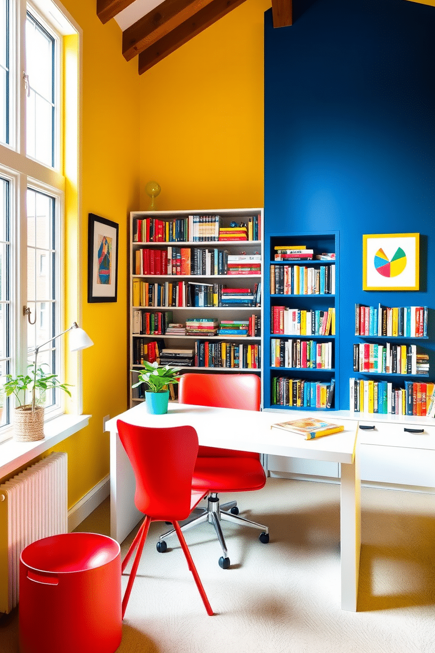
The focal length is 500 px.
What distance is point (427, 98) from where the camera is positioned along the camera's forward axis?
12.8 feet

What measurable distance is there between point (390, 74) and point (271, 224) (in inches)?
58.9

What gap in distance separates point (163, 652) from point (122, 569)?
0.54 m

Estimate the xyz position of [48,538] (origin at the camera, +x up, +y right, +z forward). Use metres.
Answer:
(-0.98, -0.78, 2.30)

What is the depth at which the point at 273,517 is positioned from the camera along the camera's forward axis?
339cm

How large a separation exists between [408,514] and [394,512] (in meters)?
0.09

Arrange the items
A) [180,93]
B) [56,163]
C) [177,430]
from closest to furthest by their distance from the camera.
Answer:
1. [177,430]
2. [56,163]
3. [180,93]

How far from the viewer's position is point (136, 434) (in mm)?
2199

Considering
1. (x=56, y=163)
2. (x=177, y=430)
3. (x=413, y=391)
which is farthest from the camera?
(x=413, y=391)

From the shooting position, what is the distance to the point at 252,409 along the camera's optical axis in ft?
10.8

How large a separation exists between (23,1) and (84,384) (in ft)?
7.43

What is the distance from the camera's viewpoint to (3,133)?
8.57 ft

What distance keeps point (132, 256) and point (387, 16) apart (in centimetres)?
283

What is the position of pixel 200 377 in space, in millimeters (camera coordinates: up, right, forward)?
(-356, -118, 3484)

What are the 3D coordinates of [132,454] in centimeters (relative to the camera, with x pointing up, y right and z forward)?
(-58, -38, 226)

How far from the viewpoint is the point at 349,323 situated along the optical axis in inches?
161

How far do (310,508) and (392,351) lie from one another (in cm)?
136

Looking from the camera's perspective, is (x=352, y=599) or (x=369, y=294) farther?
(x=369, y=294)

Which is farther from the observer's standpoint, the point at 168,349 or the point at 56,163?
the point at 168,349

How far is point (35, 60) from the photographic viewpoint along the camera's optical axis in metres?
2.92

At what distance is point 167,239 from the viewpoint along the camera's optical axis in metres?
4.31

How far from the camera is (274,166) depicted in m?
4.24
